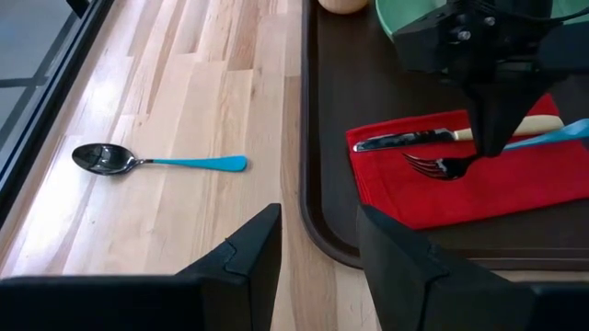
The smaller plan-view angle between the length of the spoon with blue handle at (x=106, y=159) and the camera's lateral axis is 0°.
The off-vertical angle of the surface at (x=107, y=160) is 67°.
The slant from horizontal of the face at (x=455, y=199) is 3°.
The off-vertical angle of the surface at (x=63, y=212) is 90°.
